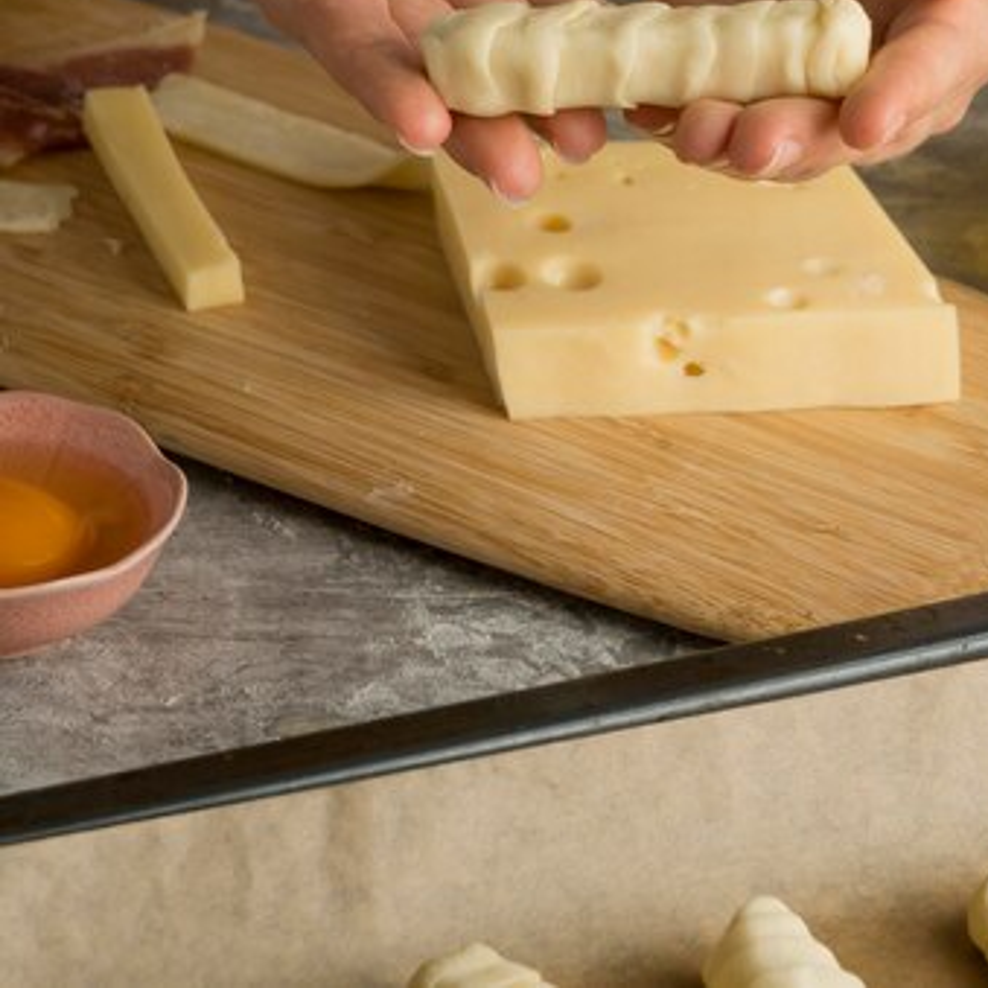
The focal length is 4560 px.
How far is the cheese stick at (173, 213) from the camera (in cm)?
127.1
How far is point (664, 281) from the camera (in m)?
1.192
